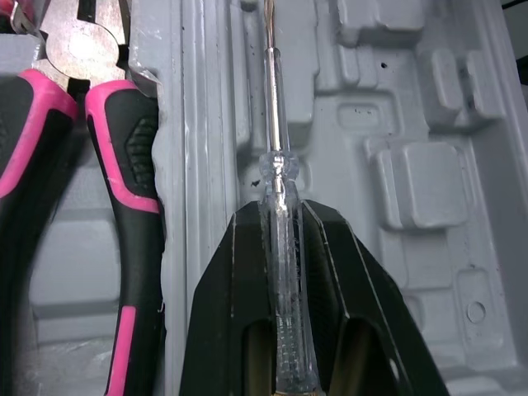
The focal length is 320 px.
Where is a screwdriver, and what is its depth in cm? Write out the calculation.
Pixel: (275, 156)
Endpoints: (261, 200), (298, 197)
Span in pixels = √((298 − 261)² + (200 − 197)²) = 37 px
Physical span ≈ 1.2 cm
Depth = focal length × physical span / span in pixels = 320 × 1.2 / 37 = 10.4 cm
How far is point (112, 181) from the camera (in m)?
0.102
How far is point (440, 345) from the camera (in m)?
0.120
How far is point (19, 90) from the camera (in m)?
0.101
